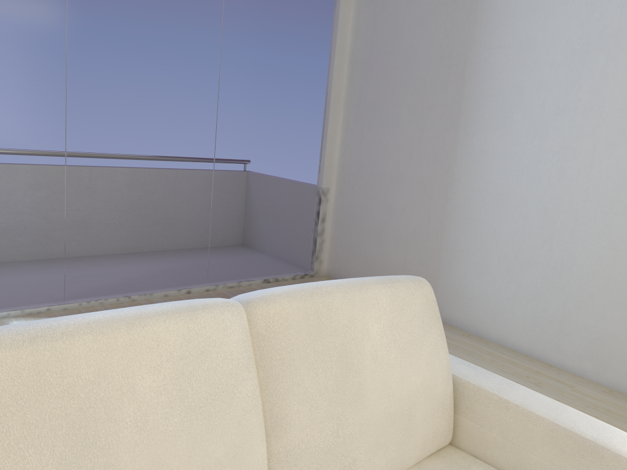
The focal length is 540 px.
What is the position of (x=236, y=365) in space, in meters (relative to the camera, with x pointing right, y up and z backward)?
(-0.16, -0.27, -1.11)

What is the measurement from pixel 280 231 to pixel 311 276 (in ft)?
1.79

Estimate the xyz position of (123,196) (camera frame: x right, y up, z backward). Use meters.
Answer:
(-1.22, 0.24, -3.47)

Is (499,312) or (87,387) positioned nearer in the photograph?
(87,387)

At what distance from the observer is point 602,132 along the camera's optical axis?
9.65ft

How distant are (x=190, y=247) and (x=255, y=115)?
3.52 feet

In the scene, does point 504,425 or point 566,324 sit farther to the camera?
point 566,324

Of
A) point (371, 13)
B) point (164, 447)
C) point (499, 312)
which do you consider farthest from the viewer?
point (371, 13)

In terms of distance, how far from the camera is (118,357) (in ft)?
3.15

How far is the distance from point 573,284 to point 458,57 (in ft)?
5.36

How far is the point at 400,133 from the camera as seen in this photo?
4.01 m

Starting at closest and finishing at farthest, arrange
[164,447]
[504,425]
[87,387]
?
1. [87,387]
2. [164,447]
3. [504,425]

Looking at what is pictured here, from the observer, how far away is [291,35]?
4.04 m

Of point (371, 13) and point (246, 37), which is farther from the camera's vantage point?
point (371, 13)

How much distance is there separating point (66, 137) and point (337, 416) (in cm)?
264

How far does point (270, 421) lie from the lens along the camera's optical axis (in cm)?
117

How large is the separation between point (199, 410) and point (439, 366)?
2.43ft

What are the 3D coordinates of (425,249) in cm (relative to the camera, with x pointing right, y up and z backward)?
(80, -10, -389)

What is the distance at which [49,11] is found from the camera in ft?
9.82

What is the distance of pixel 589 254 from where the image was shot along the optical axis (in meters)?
3.02

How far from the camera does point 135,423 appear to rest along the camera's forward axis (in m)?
0.95

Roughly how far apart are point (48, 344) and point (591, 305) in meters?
2.93

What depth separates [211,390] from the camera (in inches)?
41.7
